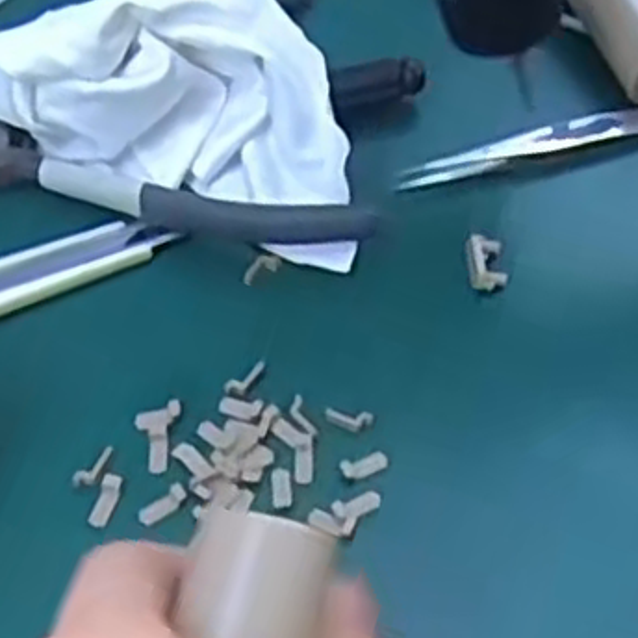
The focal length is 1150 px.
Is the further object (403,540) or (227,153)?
(227,153)

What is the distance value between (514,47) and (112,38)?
0.382ft

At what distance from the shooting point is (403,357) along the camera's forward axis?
32.0cm

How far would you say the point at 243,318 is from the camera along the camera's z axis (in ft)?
1.066

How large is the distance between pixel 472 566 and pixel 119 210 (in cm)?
14.8

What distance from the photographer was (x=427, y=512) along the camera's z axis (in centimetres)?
29.1

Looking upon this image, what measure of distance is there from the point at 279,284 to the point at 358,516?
0.078 meters

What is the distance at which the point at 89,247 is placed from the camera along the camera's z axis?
13.44 inches

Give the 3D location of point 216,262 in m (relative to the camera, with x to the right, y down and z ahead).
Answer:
(-0.030, -0.017, 0.337)

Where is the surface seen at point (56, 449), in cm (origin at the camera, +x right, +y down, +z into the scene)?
(-6.8, 3.3, 30.5)

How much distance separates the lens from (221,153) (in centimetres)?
35.6

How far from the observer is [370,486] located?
294 mm

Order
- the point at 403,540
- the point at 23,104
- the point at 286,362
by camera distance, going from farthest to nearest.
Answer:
the point at 23,104
the point at 286,362
the point at 403,540

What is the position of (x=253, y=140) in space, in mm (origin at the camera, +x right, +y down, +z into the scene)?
(-21, -56, 357)

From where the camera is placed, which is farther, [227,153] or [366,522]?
[227,153]

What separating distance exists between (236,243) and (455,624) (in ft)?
0.414

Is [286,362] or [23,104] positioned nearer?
[286,362]

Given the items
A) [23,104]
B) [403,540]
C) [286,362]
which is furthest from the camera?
[23,104]

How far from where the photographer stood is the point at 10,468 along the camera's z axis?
0.992 ft

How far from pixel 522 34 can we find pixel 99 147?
5.35 inches

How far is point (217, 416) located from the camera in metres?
0.310

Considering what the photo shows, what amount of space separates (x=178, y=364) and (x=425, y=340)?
6.9cm

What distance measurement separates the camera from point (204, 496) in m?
0.294
